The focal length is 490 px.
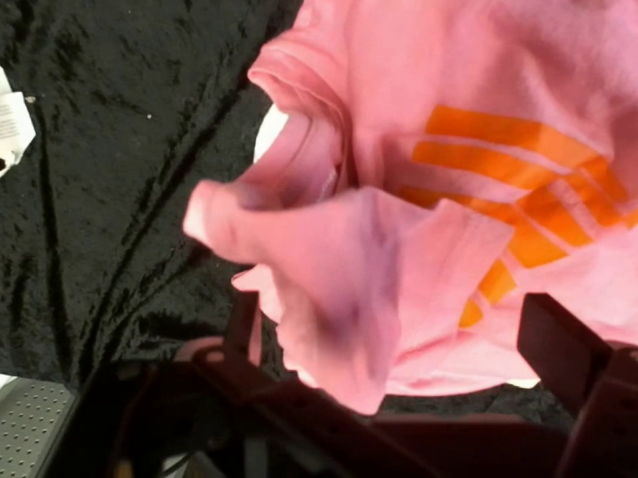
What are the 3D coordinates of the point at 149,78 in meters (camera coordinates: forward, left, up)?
(0.266, 0.093, 0.089)

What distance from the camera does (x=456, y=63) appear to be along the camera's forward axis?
21.0 cm

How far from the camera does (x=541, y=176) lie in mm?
216

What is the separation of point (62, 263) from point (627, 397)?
36.3 cm

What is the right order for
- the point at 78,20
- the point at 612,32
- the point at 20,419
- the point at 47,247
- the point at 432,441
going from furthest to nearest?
1. the point at 20,419
2. the point at 47,247
3. the point at 78,20
4. the point at 612,32
5. the point at 432,441

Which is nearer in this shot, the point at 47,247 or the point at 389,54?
the point at 389,54

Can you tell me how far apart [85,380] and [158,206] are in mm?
205

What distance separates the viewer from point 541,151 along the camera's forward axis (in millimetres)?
212

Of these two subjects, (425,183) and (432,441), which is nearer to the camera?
(432,441)

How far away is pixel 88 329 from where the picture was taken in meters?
0.38

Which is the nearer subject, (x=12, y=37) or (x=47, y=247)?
(x=12, y=37)

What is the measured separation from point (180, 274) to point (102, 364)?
0.14 meters

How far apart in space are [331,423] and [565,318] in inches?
3.37

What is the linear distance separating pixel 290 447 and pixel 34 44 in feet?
0.92

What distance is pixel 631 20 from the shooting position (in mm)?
198

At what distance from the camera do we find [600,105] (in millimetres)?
208

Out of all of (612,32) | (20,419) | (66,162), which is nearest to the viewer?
(612,32)

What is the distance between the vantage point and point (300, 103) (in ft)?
0.72

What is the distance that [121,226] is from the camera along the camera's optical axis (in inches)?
12.94

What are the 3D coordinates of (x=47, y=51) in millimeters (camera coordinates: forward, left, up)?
(267, 152, 105)

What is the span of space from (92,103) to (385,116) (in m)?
0.17

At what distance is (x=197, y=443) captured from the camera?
4.47 inches

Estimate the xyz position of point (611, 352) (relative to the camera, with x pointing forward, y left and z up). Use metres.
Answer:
(0.123, -0.072, -0.028)
